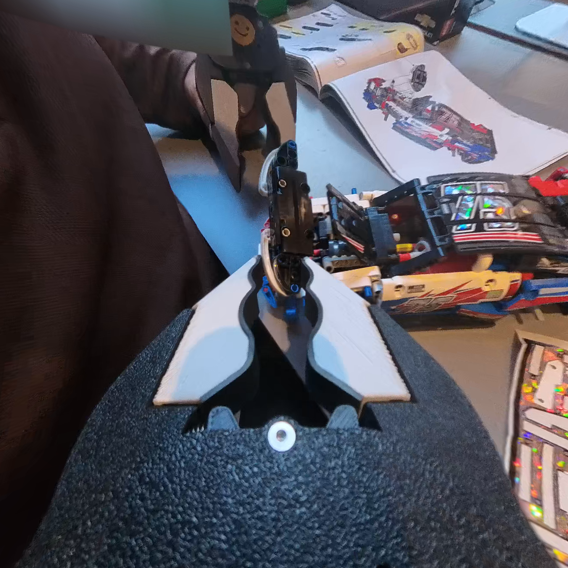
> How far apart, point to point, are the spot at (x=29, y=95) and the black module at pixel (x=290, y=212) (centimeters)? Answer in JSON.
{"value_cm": 16.2}
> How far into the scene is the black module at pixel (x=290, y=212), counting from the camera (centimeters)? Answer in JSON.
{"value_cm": 14.6}
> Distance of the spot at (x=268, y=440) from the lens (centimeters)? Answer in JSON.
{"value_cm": 5.1}
